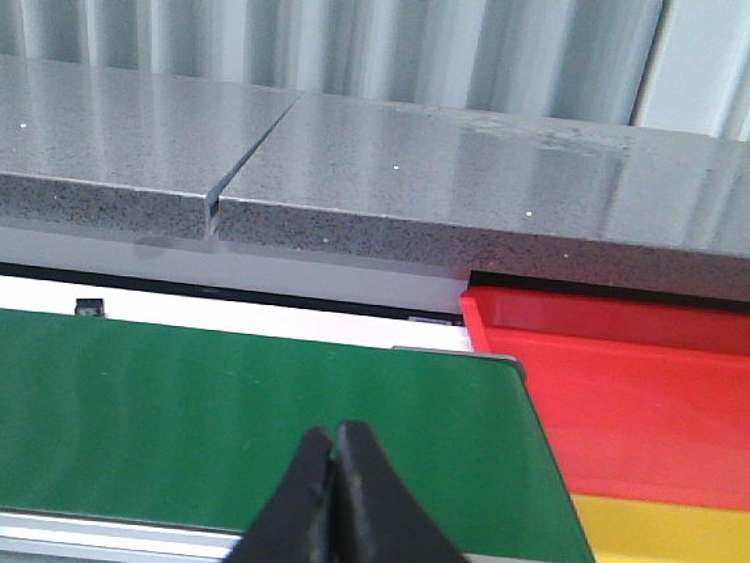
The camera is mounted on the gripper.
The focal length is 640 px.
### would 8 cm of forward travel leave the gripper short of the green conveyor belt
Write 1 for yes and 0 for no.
1

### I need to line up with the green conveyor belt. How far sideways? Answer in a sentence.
The sideways correction needed to align the end effector with the green conveyor belt is 13.2 cm to the left.

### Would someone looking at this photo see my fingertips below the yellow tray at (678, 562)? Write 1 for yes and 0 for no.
0.

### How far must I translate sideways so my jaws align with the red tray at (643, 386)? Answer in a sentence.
The left/right displacement of the red tray at (643, 386) relative to the tool tip is 23.1 cm to the right.

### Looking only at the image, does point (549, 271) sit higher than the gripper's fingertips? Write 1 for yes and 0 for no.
1.

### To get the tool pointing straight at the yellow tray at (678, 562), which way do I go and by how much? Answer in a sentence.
Aligning the claw with the yellow tray at (678, 562) in the gripper's frame takes 17.6 cm to the right and 17.6 cm down.

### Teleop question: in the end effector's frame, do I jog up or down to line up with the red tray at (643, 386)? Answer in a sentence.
To aim directly at the red tray at (643, 386), the end effector must shift, in its own frame, down.

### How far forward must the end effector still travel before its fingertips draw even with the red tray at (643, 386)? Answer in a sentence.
The axial distance from the jaws to the red tray at (643, 386) is 34.3 cm.

